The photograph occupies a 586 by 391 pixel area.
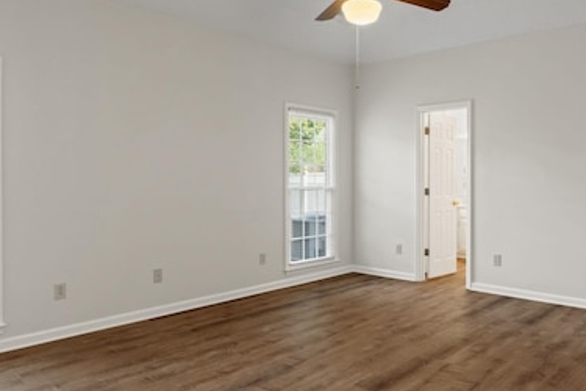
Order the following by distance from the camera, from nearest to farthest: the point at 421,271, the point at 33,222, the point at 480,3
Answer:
1. the point at 33,222
2. the point at 480,3
3. the point at 421,271

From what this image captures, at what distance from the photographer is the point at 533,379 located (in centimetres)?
311

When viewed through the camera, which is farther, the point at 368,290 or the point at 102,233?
the point at 368,290

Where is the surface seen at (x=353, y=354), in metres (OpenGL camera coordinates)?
(0.46, -1.20, -3.65)

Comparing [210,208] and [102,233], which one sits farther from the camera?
[210,208]

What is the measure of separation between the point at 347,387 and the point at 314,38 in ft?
13.7

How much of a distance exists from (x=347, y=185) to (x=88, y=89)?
362 cm

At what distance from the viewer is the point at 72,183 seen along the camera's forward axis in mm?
4235

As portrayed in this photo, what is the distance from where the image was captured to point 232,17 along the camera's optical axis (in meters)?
5.10

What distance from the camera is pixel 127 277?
4571mm

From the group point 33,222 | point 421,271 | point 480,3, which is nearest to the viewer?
point 33,222

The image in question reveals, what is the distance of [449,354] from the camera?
142 inches

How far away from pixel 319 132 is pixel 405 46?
5.01 ft

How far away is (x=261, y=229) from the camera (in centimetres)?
572

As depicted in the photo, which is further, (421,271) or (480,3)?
(421,271)

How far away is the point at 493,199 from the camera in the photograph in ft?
18.0

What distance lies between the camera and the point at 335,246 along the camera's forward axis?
668 centimetres

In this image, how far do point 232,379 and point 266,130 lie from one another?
3204 millimetres

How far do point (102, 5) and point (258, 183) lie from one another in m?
2.36

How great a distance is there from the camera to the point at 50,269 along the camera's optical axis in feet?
13.5

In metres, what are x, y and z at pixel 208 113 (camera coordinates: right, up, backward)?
(-0.87, 0.85, -5.18)

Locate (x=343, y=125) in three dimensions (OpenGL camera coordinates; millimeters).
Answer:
(693, 947, -6684)

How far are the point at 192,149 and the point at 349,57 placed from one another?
104 inches
